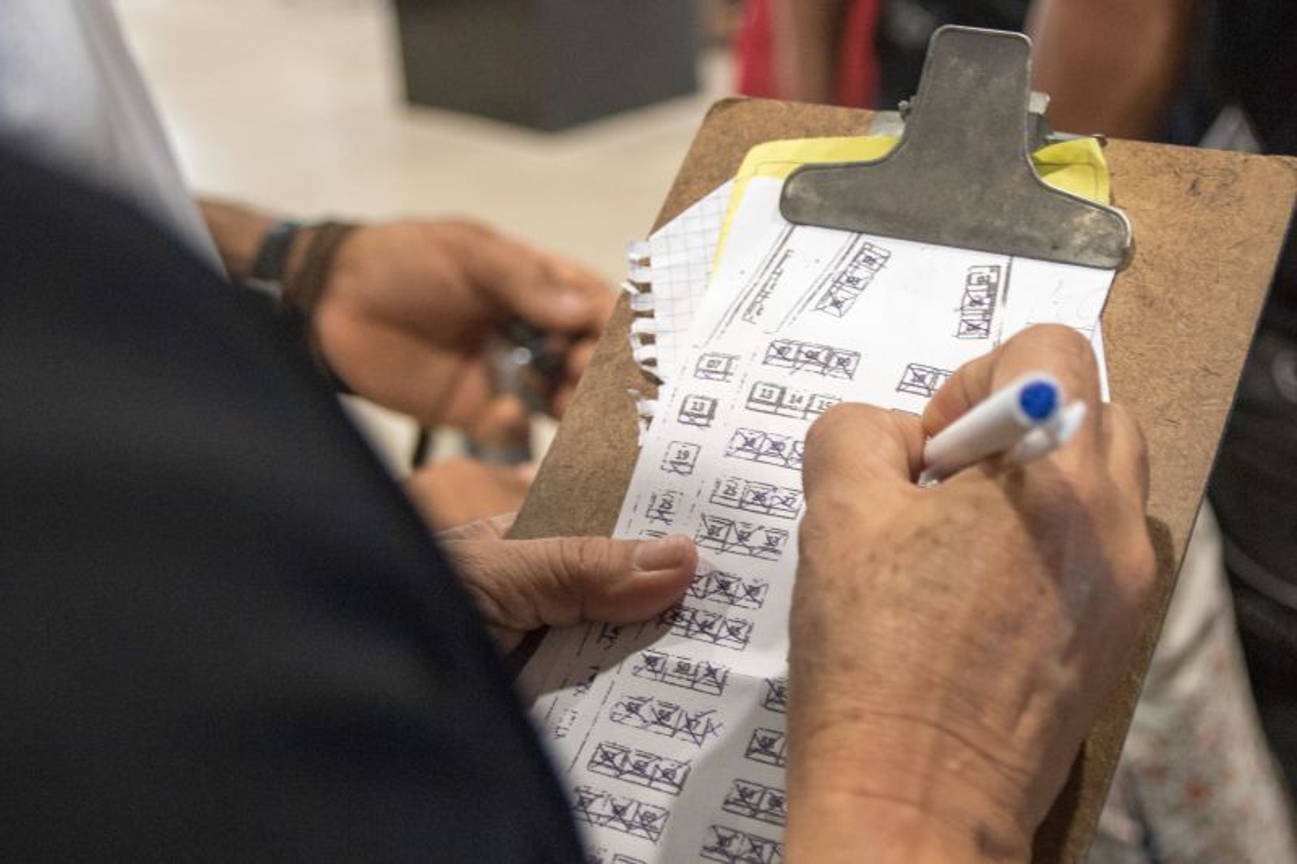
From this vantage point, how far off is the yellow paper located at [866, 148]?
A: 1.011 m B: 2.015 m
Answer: A
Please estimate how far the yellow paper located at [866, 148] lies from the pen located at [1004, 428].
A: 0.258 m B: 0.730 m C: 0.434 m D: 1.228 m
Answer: A
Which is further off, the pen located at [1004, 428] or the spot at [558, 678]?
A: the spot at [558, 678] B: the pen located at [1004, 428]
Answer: A
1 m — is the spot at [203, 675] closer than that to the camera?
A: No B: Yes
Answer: B
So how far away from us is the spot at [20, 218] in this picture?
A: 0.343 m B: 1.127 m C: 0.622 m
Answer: C
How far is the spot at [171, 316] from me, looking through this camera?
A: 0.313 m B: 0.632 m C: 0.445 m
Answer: B
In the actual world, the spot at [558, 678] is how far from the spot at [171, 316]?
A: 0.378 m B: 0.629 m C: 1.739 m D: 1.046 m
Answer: A
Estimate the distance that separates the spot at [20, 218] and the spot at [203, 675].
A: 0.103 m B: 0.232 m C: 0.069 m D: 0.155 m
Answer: D
